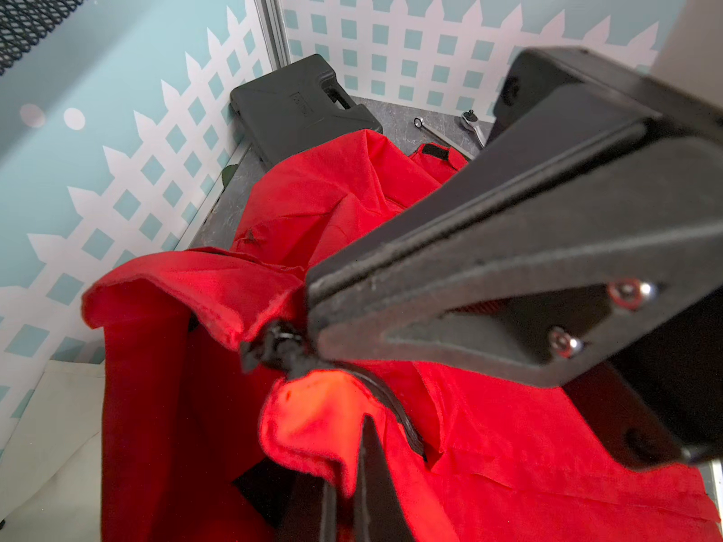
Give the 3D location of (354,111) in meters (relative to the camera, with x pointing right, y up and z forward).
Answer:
(-0.013, 0.249, 0.497)

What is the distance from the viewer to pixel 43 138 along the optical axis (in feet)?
0.929

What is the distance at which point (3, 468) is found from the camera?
0.308 metres

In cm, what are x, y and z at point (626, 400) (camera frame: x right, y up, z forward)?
(6.9, -3.2, 8.5)

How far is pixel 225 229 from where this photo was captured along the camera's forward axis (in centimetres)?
47.6

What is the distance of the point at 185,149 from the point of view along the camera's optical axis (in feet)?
1.512

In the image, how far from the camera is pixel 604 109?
68 millimetres

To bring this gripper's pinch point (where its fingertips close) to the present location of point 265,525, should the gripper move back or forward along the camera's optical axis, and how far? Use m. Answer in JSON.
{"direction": "forward", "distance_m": 0.068}

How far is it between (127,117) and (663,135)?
490 mm

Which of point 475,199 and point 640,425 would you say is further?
point 640,425

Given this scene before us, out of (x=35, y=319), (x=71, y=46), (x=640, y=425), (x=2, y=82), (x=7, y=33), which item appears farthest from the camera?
(x=35, y=319)

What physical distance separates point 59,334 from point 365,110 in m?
0.515

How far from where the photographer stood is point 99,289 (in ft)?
0.358

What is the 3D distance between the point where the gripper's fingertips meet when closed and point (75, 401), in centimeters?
39.3

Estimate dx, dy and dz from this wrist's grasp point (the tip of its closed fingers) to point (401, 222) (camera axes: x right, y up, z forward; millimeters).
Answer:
(14, 58, -31)

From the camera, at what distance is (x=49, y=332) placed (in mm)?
334

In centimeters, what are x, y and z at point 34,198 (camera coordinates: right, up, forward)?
(-33.7, 7.0, 28.8)

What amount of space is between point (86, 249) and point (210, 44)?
340mm

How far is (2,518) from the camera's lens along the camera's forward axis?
29.2 centimetres

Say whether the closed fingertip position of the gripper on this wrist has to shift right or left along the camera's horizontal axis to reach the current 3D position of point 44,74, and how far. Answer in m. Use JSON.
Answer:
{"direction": "left", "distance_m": 0.304}

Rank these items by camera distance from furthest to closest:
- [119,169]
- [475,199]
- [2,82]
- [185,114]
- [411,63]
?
[411,63], [185,114], [119,169], [2,82], [475,199]

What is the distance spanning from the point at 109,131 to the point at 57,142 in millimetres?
58

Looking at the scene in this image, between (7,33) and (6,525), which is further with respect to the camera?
(6,525)

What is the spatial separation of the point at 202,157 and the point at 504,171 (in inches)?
21.85

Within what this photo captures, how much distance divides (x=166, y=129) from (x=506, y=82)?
1.571 feet

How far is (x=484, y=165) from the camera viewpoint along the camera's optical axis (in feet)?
0.223

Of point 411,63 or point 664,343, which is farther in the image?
point 411,63
